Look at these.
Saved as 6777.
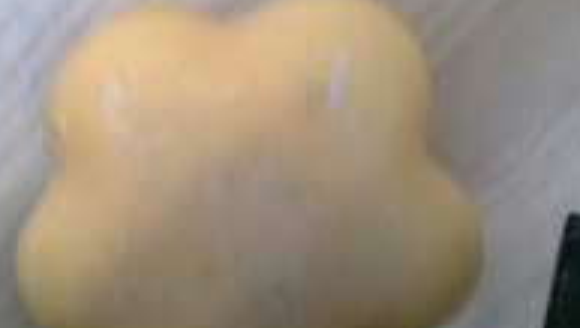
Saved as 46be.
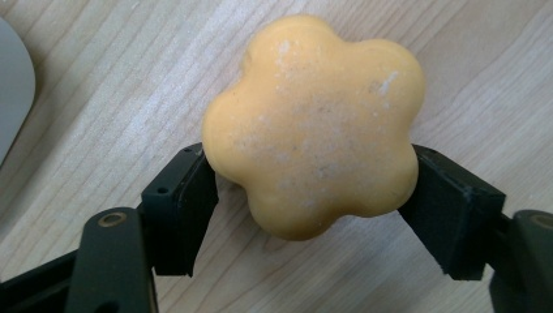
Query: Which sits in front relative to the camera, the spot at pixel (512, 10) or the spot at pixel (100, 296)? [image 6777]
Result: the spot at pixel (100, 296)
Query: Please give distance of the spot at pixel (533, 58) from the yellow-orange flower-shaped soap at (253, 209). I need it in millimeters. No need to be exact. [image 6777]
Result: ~67mm
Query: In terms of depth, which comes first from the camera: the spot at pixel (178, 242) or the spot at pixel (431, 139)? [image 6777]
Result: the spot at pixel (178, 242)
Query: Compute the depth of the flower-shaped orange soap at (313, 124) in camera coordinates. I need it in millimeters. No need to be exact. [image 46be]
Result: ~67mm
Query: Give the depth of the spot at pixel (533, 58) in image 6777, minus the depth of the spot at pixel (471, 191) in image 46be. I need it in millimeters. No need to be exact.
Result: 57mm
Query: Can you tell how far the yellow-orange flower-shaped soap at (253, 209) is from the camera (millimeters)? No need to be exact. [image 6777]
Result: ~77mm
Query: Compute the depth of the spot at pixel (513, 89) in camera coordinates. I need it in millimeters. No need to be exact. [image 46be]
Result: ~104mm
